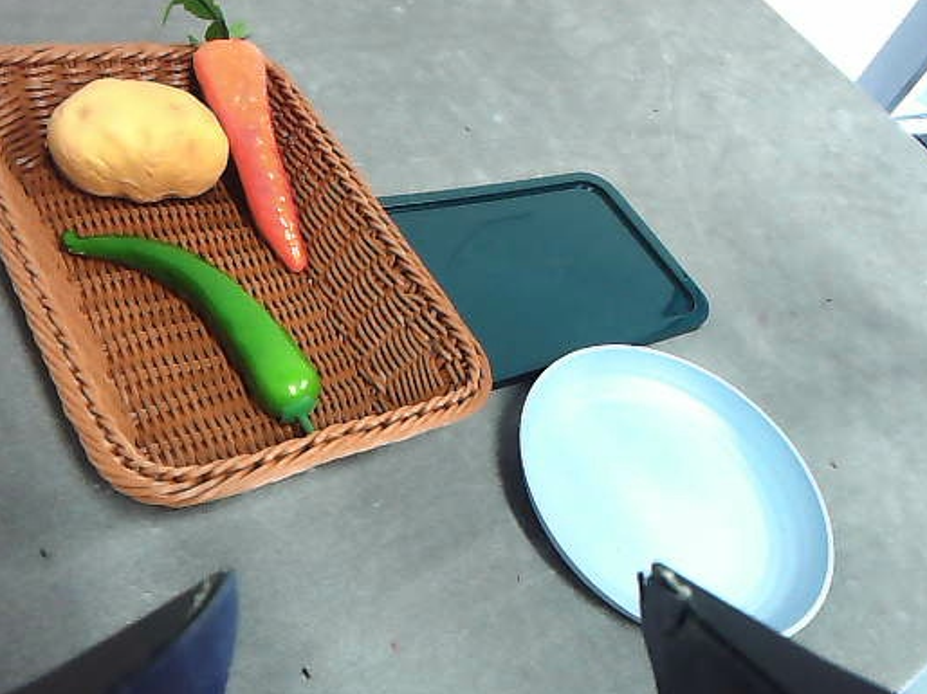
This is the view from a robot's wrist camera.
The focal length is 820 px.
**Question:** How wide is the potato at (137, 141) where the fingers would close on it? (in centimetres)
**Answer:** 6.2 centimetres.

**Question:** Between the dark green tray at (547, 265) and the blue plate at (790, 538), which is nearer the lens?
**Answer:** The blue plate.

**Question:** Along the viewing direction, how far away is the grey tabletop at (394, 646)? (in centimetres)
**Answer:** 37.6 centimetres.

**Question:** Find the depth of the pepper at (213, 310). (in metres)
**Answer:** 0.411 metres.

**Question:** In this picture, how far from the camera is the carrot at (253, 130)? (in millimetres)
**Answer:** 463 millimetres.

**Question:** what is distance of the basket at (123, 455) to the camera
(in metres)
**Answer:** 0.318 metres.

